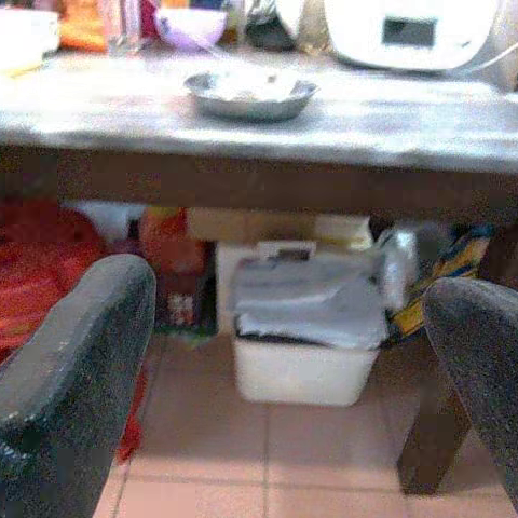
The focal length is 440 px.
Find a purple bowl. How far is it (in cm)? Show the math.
Pixel: (189, 29)
Edges: (158, 29), (223, 29)
Size in pixels = 223 − 158 = 65 px
True size ≈ 12.5 cm
Distance = focal length × true size ÷ size in pixels = 440 × 12.5 ÷ 65 = 84.6 cm
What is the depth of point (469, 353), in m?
0.087
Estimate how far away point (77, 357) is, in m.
0.063
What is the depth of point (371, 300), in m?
0.961
